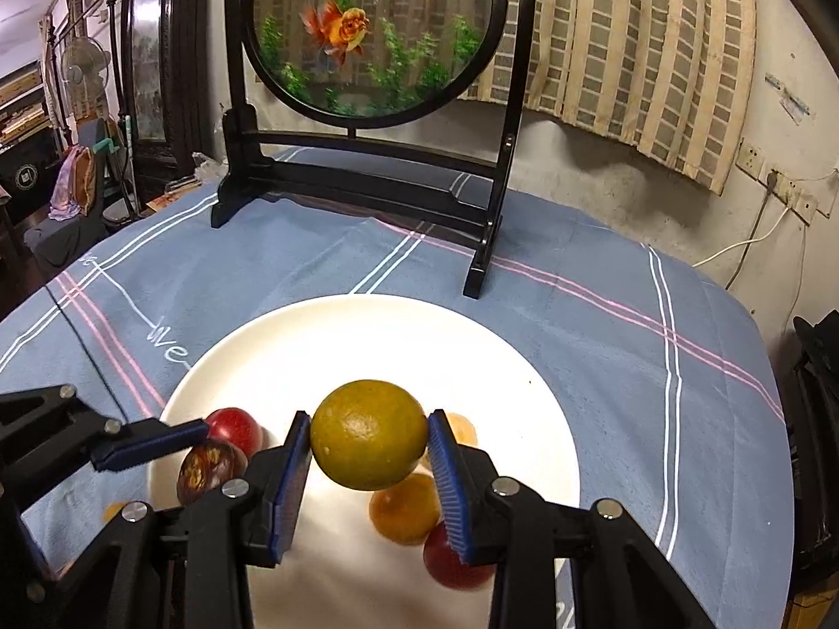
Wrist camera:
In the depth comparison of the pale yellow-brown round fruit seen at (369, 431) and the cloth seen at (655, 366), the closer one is the pale yellow-brown round fruit.
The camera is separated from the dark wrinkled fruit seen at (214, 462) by 13.3 centimetres.
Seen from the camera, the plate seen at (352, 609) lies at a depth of 14.5 centimetres.
